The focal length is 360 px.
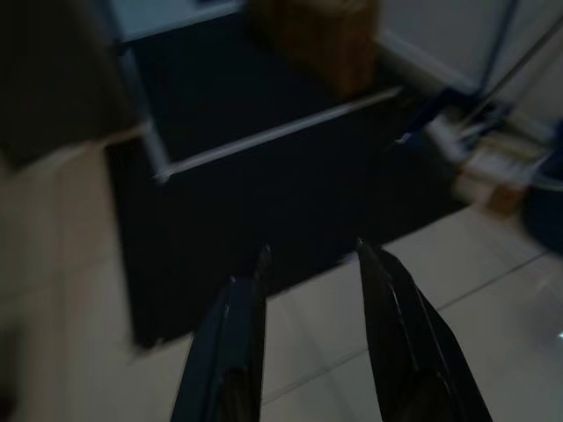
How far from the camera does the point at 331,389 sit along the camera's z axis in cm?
71.0

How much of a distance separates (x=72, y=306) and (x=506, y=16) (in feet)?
4.469

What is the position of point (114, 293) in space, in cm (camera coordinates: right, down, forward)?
(-42.6, 20.5, 89.6)

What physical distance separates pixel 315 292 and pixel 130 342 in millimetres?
439

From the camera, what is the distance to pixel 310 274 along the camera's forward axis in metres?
0.872

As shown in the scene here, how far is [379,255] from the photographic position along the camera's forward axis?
9.6 cm

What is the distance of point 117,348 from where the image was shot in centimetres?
81.3

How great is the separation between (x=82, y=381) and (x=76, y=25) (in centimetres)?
95.6

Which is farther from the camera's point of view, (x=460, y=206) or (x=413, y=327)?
(x=460, y=206)

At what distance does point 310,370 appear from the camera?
0.736 metres

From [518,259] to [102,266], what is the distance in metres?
1.045

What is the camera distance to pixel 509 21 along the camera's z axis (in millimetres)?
961

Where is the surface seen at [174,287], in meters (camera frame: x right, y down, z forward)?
(-0.273, 0.190, 0.887)

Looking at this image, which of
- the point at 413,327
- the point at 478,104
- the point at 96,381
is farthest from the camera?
the point at 478,104

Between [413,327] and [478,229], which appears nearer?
[413,327]

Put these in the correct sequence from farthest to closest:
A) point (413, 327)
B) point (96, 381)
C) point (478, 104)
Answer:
point (478, 104), point (96, 381), point (413, 327)

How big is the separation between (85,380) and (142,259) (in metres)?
0.300

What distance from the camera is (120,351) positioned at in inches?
31.88

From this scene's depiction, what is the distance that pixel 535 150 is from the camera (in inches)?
35.53

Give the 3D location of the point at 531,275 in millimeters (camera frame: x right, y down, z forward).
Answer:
(569, 148, 822)

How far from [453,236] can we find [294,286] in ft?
1.373

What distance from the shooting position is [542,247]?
862 mm
